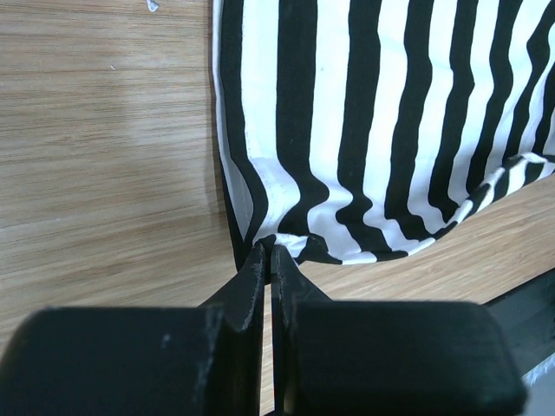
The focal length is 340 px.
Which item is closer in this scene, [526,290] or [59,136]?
[59,136]

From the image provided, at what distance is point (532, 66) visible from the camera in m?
0.235

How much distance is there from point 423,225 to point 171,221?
15.1cm

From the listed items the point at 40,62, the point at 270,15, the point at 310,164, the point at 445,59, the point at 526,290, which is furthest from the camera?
the point at 526,290

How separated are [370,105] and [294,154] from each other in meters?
0.051

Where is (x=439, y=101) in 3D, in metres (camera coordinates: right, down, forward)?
(0.095, -0.064, 0.200)

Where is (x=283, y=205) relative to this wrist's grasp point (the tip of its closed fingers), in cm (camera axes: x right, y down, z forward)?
(0.6, -2.0, 1.1)

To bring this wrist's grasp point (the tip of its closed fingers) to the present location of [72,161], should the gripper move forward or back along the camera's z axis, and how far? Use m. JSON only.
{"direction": "back", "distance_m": 0.025}

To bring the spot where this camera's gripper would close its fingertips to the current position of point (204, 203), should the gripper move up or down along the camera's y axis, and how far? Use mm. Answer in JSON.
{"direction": "up", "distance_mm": 21}

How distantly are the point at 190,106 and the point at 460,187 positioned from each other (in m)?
0.185

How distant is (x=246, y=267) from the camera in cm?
11.3

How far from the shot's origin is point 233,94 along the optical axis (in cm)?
14.6

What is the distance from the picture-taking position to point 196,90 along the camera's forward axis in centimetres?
13.9

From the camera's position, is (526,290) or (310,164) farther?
(526,290)

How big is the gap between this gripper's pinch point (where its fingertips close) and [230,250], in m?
0.024

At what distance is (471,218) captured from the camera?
25.0 cm

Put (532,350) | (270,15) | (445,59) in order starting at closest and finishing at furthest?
1. (270,15)
2. (445,59)
3. (532,350)

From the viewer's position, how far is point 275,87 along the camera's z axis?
154 millimetres

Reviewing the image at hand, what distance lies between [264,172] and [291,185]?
0.051 feet

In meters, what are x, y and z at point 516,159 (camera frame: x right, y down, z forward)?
(0.168, -0.036, 0.238)

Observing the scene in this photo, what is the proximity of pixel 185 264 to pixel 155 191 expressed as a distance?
0.119ft

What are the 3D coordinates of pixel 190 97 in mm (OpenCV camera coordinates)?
(-36, -46, 138)

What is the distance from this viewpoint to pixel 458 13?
0.626 feet

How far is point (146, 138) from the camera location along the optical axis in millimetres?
134

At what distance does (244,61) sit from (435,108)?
4.77 inches

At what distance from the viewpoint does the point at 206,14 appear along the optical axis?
0.440 ft

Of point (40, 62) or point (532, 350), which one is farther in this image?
point (532, 350)
